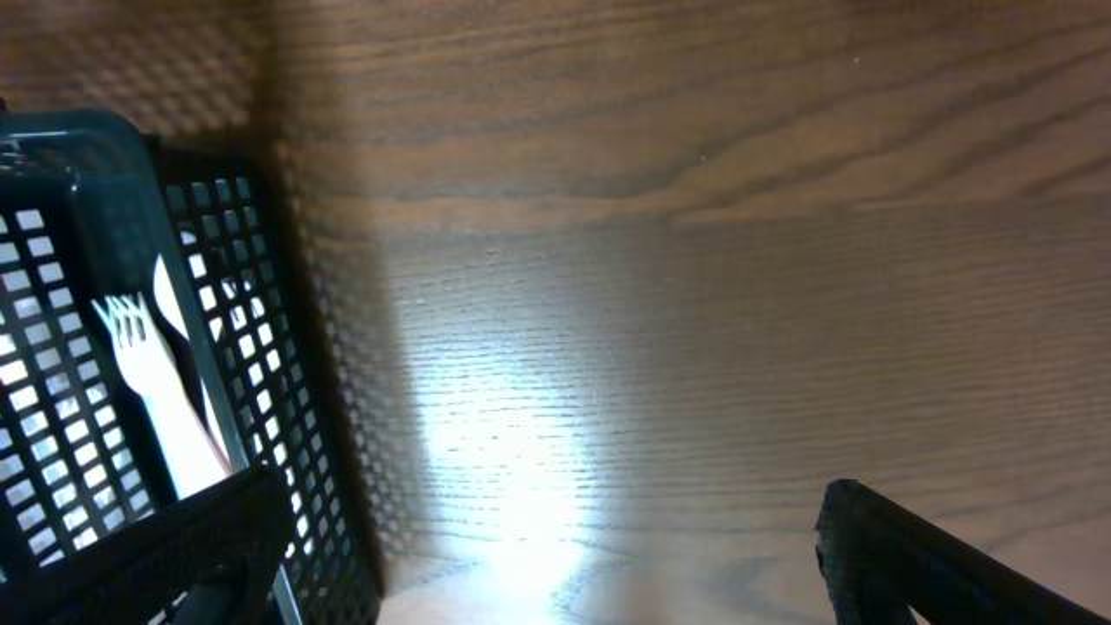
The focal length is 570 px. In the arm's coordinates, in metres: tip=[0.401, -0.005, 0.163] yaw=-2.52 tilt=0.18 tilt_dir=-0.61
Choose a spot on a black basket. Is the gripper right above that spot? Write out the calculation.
Black basket: at (110, 197)
Going straight down, the gripper lands at: (575, 288)
Offset right in the picture ≈ -0.220 m
Offset up in the picture ≈ 0.040 m
Picture right, in the arm's axes = (cos(yaw), sin(yaw)) = (cos(-2.52), sin(-2.52)) = (-0.813, -0.582)
Picture up, in the arm's axes = (-sin(yaw), cos(yaw)) = (0.582, -0.813)
Move = offset right × picture right + offset up × picture up = -0.220 × (-0.813, -0.582) + 0.040 × (0.582, -0.813) = (0.202, 0.096) m
New position = tip + move = (0.401, -0.005) + (0.202, 0.096) = (0.603, 0.091) m
Length of the move = √(0.202² + 0.096²) = 0.224 m
Lined up (within 0.02 m)? 0.224 ≥ 0.02, so no
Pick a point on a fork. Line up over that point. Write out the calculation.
Fork: at (144, 358)
Going straight down, the gripper lands at: (575, 288)
Offset right in the picture ≈ -0.208 m
Offset up in the picture ≈ -0.037 m
Picture right, in the arm's axes = (cos(yaw), sin(yaw)) = (cos(-2.52), sin(-2.52)) = (-0.813, -0.582)
Picture up, in the arm's axes = (-sin(yaw), cos(yaw)) = (0.582, -0.813)
Move = offset right × picture right + offset up × picture up = -0.208 × (-0.813, -0.582) + (-0.037) × (0.582, -0.813) = (0.148, 0.151) m
New position = tip + move = (0.401, -0.005) + (0.148, 0.151) = (0.549, 0.146) m
Length of the move = √(0.148² + 0.151²) = 0.211 m
Lined up already (within 0.02 m)? 0.211 ≥ 0.02, so no
